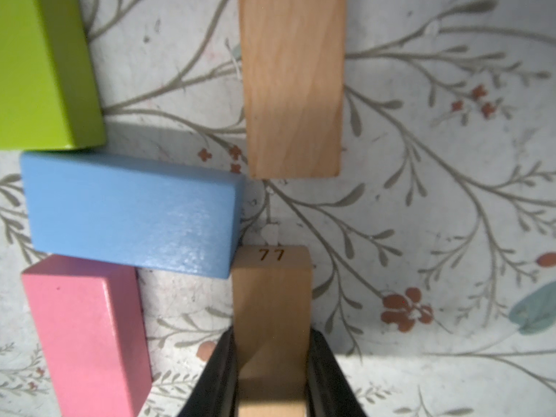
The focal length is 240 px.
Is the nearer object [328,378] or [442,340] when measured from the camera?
[328,378]

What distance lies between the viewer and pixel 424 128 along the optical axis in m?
0.074

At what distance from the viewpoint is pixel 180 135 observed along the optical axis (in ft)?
0.252

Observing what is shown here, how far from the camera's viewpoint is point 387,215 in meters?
0.082

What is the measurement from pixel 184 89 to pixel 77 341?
87 mm

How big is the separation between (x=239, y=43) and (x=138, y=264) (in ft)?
0.222

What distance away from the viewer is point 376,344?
9.7 cm

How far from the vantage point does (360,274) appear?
0.291 feet

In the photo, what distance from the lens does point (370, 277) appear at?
0.089 metres

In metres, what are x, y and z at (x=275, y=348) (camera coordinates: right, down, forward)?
(-0.001, 0.043, 0.081)

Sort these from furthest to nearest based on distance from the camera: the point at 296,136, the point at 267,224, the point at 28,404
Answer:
the point at 28,404
the point at 267,224
the point at 296,136

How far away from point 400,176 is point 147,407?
0.141m

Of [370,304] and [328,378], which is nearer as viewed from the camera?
[328,378]

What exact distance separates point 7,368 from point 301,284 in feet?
0.461

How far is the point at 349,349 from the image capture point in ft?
0.323

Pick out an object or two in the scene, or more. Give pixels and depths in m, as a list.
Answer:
- light blue block (130, 214): 0.069 m
- tan block (270, 293): 0.076 m

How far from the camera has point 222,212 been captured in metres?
0.068

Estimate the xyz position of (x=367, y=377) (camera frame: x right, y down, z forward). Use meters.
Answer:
(0.037, 0.065, 0.102)
